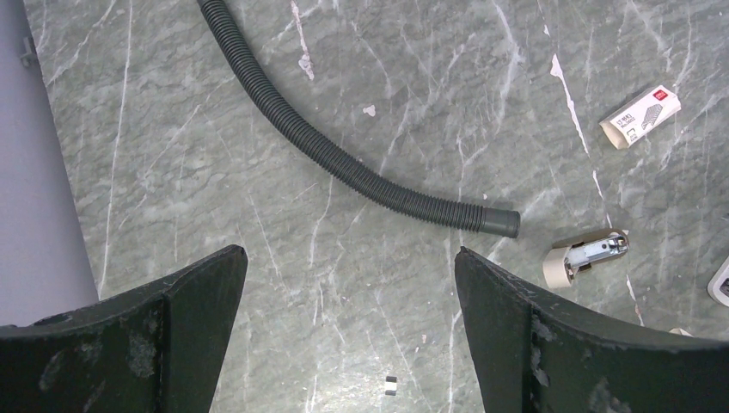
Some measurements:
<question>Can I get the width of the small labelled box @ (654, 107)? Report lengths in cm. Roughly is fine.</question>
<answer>About 3 centimetres across.</answer>
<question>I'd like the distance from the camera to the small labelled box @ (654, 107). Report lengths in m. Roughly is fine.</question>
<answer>Roughly 0.32 metres from the viewpoint.</answer>
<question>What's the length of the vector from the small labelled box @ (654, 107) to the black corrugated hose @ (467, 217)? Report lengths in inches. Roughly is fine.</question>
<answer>Somewhere around 7 inches.</answer>
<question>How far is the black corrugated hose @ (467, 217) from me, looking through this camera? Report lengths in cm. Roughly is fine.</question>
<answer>That's 33 centimetres.</answer>
